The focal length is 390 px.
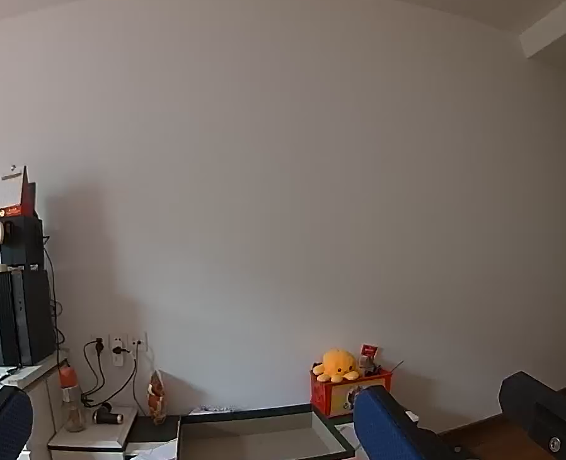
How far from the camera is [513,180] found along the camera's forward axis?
2148mm

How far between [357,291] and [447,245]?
0.593 meters

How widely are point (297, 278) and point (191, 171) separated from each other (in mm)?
670

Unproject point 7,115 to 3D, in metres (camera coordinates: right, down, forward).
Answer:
(-1.313, -0.625, 1.520)

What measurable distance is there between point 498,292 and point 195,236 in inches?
68.06

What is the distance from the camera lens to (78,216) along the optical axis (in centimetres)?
154.3

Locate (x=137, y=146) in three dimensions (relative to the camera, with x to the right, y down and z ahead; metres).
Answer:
(-0.642, -0.393, 1.648)

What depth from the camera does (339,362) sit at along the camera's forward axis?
1.544 metres

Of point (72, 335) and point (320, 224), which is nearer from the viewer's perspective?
point (72, 335)

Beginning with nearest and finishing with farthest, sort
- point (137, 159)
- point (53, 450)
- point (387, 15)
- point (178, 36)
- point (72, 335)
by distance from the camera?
1. point (53, 450)
2. point (72, 335)
3. point (137, 159)
4. point (178, 36)
5. point (387, 15)

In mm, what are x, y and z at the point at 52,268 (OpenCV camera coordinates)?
(-1001, 154, 1483)

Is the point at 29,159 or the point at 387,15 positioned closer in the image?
the point at 29,159

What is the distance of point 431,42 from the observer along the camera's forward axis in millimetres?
2140

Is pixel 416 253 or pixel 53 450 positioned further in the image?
pixel 416 253

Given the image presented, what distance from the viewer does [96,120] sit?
162.0 cm

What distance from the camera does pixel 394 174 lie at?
192.9cm

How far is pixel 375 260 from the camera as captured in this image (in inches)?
72.46

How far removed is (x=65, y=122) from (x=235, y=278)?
109.1 centimetres

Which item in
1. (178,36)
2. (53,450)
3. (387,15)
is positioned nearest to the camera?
(53,450)

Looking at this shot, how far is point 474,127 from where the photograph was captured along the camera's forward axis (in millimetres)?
2122

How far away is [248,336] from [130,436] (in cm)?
66.3

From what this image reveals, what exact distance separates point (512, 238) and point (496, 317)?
18.71 inches

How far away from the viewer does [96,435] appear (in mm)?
1184
